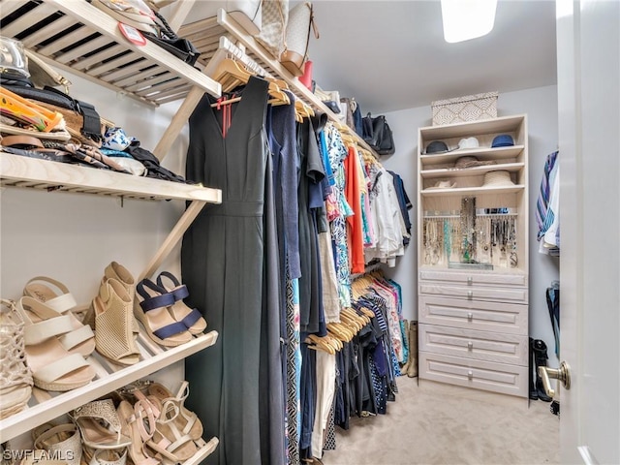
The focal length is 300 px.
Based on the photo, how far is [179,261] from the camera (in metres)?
1.28

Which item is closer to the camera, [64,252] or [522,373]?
[64,252]

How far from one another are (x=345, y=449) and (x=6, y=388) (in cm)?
175

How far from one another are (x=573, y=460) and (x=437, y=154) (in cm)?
241

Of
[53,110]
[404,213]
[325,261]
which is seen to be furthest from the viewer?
[404,213]

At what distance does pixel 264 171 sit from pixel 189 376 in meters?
0.87

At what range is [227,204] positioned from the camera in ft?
3.69

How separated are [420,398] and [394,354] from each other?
38cm

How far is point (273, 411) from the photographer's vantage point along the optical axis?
3.58 feet

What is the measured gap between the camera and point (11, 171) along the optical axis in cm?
51

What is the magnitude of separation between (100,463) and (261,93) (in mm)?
1172

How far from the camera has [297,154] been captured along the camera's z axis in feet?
4.14

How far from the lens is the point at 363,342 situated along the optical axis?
1.96 meters

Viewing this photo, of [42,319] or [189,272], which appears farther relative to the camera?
[189,272]

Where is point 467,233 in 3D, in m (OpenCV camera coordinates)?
(1.48, 0.01, 2.87)

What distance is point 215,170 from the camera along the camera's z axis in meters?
1.17

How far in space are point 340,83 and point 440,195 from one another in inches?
55.1

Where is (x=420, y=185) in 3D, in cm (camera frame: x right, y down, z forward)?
(99, -42, 271)

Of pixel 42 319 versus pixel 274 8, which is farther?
pixel 274 8

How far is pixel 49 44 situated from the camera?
0.76m

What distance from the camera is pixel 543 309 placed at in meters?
2.65

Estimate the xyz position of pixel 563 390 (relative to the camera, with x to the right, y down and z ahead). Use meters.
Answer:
(0.60, 0.37, 0.72)

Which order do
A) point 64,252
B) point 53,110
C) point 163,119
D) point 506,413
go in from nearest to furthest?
point 53,110, point 64,252, point 163,119, point 506,413
